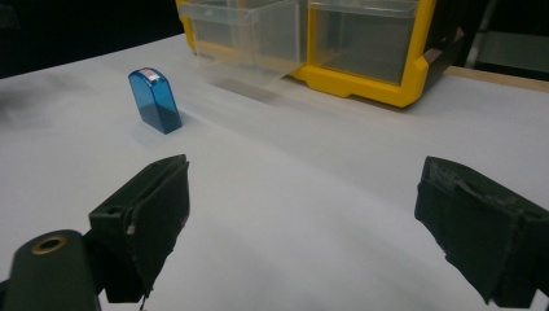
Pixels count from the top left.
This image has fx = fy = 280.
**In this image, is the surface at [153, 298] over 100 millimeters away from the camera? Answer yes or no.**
Yes.

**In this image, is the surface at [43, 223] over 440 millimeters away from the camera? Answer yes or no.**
No.

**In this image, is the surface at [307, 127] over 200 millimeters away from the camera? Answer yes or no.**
Yes.

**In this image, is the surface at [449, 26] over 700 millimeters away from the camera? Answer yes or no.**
No.

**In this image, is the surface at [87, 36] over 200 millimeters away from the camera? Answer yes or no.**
Yes.

